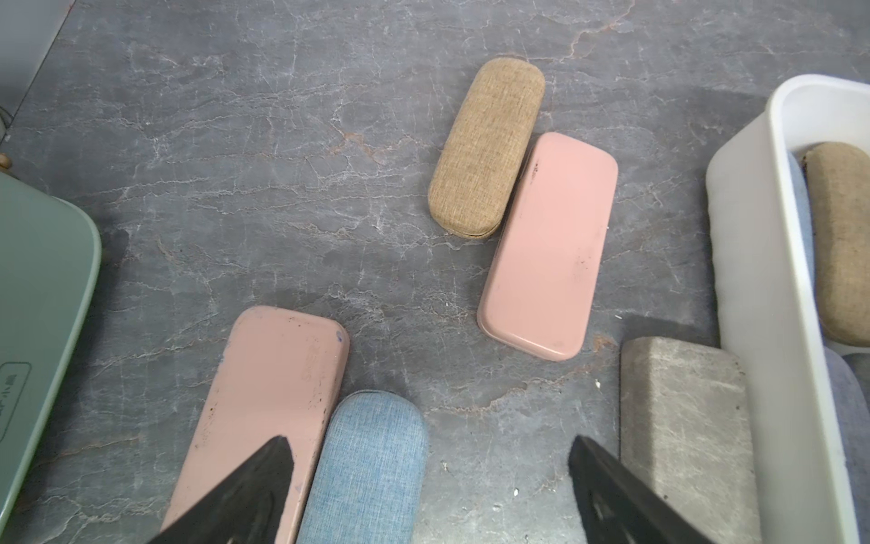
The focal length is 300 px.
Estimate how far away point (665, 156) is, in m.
0.285
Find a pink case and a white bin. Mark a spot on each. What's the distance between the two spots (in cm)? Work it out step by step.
Pink case: pixel (536, 301), depth ≈ 20.6 cm
White bin: pixel (753, 278), depth ≈ 21.0 cm
Gap in the image plane ≈ 15.3 cm
Depth gap = 21.0 - 20.6 = 0.4 cm
Total distance = sqrt(gap in the image plane^2 + depth gap^2) = sqrt(15.3^2 + 0.4^2) = 15.3 cm
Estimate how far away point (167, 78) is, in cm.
26.2
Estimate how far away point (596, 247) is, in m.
0.219
